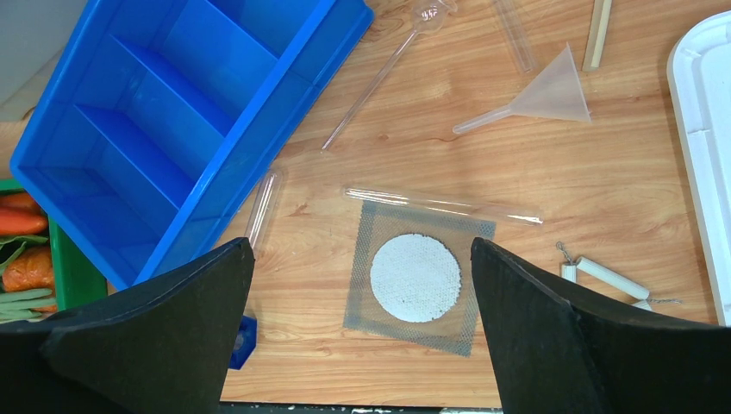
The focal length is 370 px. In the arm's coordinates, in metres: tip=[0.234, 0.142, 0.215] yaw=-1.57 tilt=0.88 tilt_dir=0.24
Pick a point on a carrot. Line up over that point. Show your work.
Carrot: at (21, 223)
Going straight down, the gripper lands at: (419, 216)
Gap right in the picture ≈ -0.416 m
Gap up in the picture ≈ -0.007 m
Picture right, in the arm's axes = (cos(yaw), sin(yaw)) = (cos(-1.57), sin(-1.57)) = (0.001, -1.000)
Picture up, in the arm's axes = (-sin(yaw), cos(yaw)) = (1.000, 0.001)
Move = gap right · picture right + gap up · picture up = -0.416 · (0.001, -1.000) + (-0.007) · (1.000, 0.001) = (-0.007, 0.416) m
Target = tip + move = (0.234, 0.142) + (-0.007, 0.416) = (0.227, 0.558) m
Length of the move = √((-0.007)² + 0.416²) = 0.416 m
Lined up already (within 0.02 m)? 0.416 ≥ 0.02, so no
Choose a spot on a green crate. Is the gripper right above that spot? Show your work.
Green crate: at (79, 279)
Going straight down, the gripper lands at: (419, 216)
Gap right in the picture ≈ -0.375 m
Gap up in the picture ≈ -0.072 m
Picture right, in the arm's axes = (cos(yaw), sin(yaw)) = (cos(-1.57), sin(-1.57)) = (0.001, -1.000)
Picture up, in the arm's axes = (-sin(yaw), cos(yaw)) = (1.000, 0.001)
Move = gap right · picture right + gap up · picture up = -0.375 · (0.001, -1.000) + (-0.072) · (1.000, 0.001) = (-0.072, 0.375) m
Target = tip + move = (0.234, 0.142) + (-0.072, 0.375) = (0.162, 0.517) m
Length of the move = √((-0.072)² + 0.375²) = 0.382 m
Lined up (within 0.02 m)? 0.382 ≥ 0.02, so no
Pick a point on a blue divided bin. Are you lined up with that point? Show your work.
Blue divided bin: at (191, 78)
Going straight down, the gripper lands at: (419, 216)
Gap right in the picture ≈ -0.239 m
Gap up in the picture ≈ 0.147 m
Picture right, in the arm's axes = (cos(yaw), sin(yaw)) = (cos(-1.57), sin(-1.57)) = (0.001, -1.000)
Picture up, in the arm's axes = (-sin(yaw), cos(yaw)) = (1.000, 0.001)
Move = gap right · picture right + gap up · picture up = -0.239 · (0.001, -1.000) + 0.147 · (1.000, 0.001) = (0.147, 0.239) m
Target = tip + move = (0.234, 0.142) + (0.147, 0.239) = (0.381, 0.381) m
Length of the move = √(0.147² + 0.239²) = 0.281 m
Lined up (within 0.02 m)? 0.281 ≥ 0.02, so no
